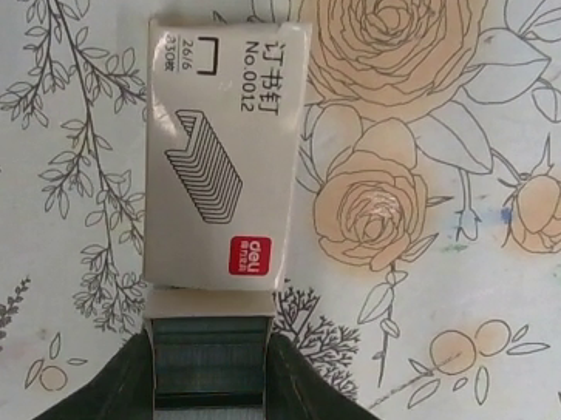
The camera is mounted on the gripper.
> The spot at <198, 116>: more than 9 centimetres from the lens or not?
Yes
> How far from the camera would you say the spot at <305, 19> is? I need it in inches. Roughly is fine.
About 5 inches
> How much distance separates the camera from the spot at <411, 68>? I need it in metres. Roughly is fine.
About 0.14 metres
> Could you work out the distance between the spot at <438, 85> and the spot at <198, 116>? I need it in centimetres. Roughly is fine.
About 5 centimetres
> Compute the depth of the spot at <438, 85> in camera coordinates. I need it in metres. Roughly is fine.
About 0.14 metres
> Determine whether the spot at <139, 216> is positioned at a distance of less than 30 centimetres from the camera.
Yes
